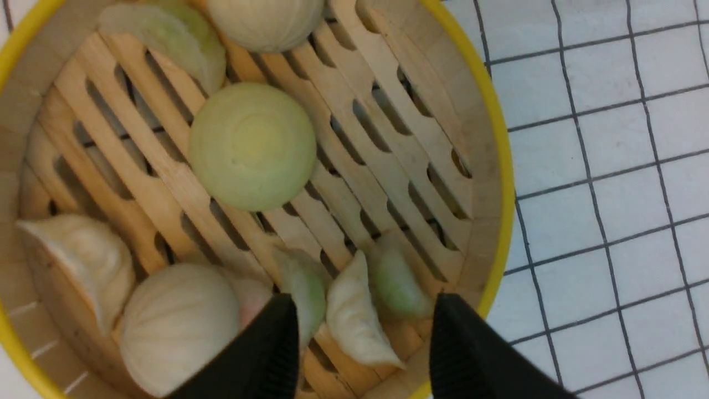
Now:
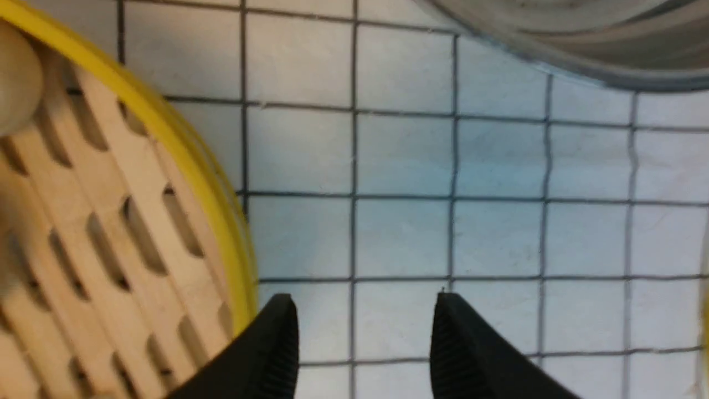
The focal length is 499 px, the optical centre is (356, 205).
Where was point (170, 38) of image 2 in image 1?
out of view
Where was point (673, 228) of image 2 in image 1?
out of view
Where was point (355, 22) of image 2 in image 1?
out of view
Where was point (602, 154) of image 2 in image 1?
out of view
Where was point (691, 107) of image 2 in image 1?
out of view
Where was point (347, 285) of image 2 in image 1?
hidden
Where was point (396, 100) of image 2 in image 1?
out of view
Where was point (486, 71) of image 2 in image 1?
out of view
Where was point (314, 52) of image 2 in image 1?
out of view
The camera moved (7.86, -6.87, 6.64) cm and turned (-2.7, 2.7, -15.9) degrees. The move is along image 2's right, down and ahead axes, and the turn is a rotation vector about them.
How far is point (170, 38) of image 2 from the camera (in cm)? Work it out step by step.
In image 1: out of view, so can't triangulate
Depth ~ 19.7 cm
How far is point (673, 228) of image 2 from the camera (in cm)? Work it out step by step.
In image 1: out of view, so can't triangulate
Depth ~ 26.2 cm
